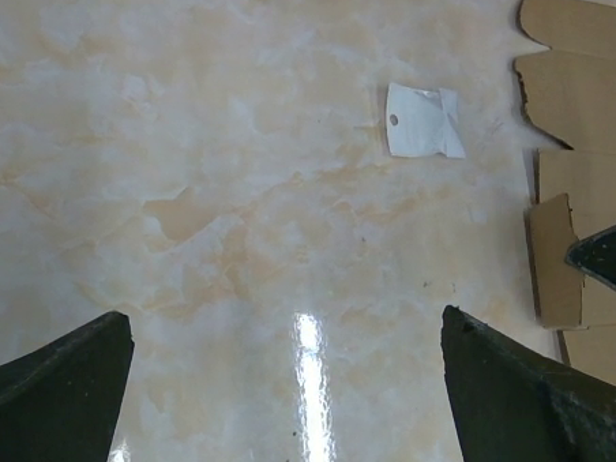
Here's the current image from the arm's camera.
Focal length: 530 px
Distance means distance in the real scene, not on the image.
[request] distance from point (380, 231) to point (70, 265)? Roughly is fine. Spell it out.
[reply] nineteen centimetres
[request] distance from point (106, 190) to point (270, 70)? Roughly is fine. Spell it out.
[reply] thirteen centimetres
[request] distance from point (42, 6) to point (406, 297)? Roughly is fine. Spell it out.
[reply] twenty-eight centimetres
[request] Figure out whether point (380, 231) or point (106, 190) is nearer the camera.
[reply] point (106, 190)
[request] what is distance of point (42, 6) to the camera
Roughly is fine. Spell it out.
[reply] thirty centimetres
